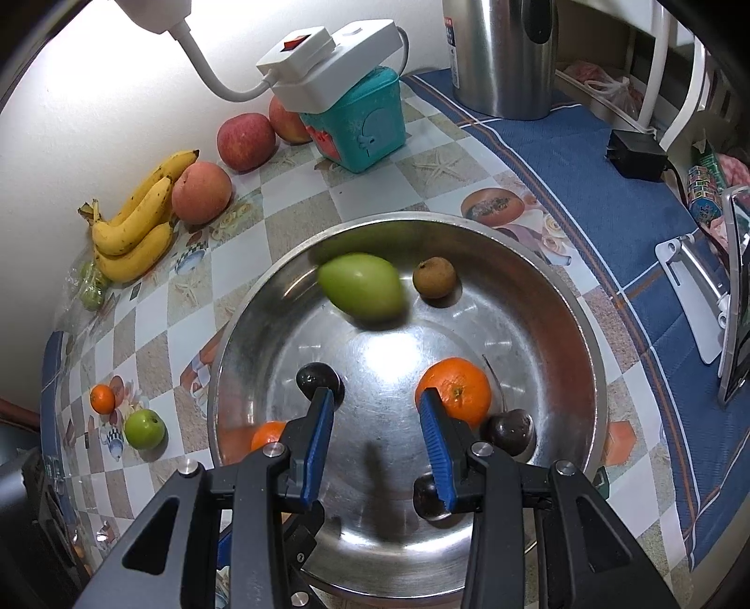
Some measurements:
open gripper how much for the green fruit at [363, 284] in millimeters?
Approximately 46 millimeters.
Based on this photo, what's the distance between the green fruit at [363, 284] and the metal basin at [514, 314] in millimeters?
Approximately 95 millimeters.
